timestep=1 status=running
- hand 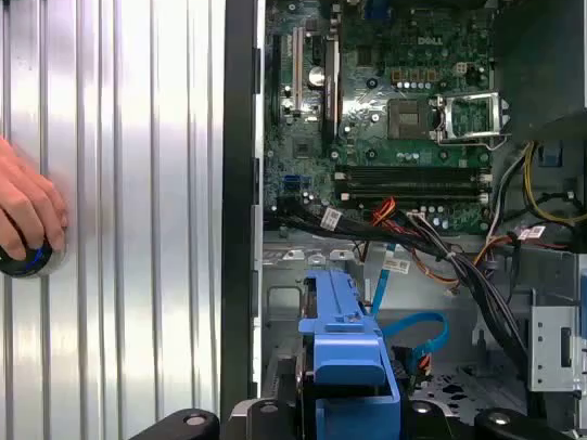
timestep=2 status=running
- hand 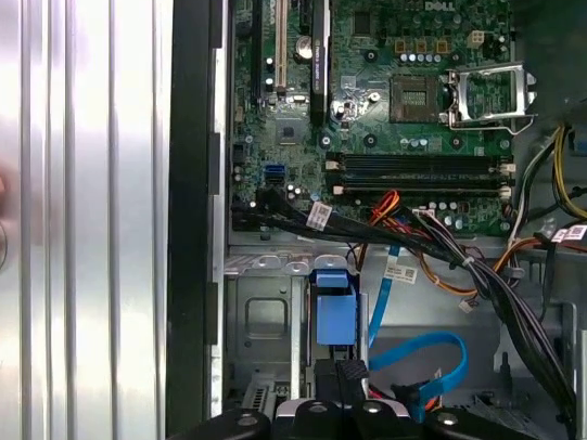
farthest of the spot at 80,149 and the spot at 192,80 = The spot at 80,149.
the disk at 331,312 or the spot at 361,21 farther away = The spot at 361,21.
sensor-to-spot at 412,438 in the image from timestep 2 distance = 9.4 cm.
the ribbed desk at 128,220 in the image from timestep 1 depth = 47.0 cm.
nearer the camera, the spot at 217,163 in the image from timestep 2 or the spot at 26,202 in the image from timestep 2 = The spot at 217,163 in the image from timestep 2.
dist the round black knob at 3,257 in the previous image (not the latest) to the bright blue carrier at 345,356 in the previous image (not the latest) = 42.0 cm.
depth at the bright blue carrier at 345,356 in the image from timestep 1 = 11.9 cm.
